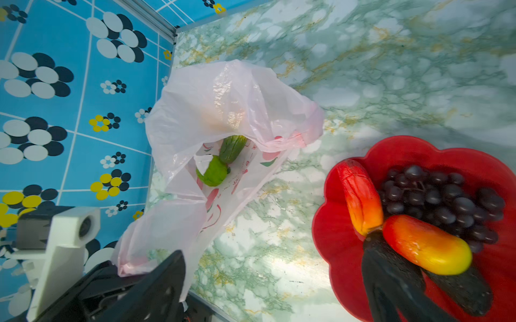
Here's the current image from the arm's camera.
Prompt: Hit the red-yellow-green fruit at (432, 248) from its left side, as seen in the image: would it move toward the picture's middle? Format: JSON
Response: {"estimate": "no"}

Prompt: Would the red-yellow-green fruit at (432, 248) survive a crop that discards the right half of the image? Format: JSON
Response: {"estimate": "no"}

